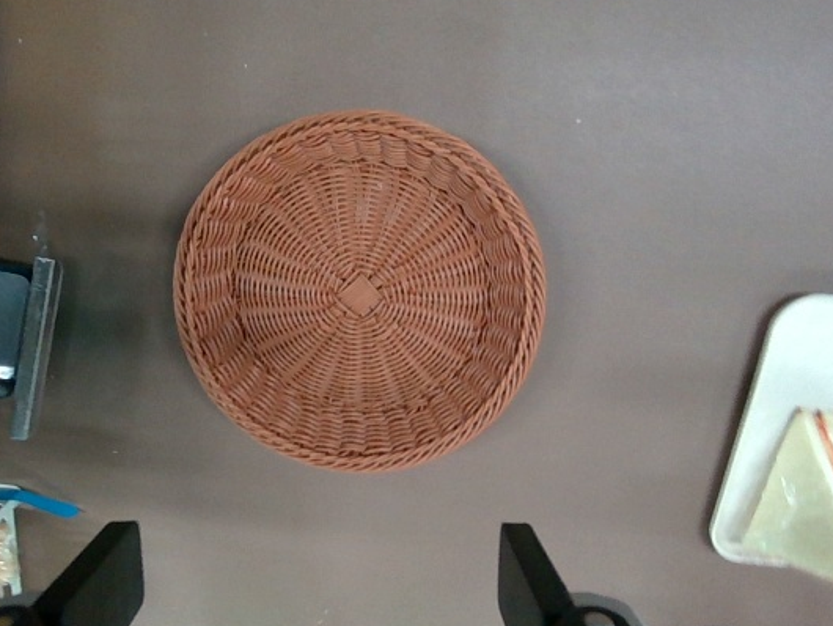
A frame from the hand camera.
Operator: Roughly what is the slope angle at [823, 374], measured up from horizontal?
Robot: 1 deg.
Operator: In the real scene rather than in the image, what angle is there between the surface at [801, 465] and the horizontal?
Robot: 12 deg.
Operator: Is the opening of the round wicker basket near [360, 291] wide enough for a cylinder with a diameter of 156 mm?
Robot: Yes.
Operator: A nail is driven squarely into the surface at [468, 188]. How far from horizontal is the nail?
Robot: 29 deg.
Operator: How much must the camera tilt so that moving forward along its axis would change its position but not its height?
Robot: 74 deg.
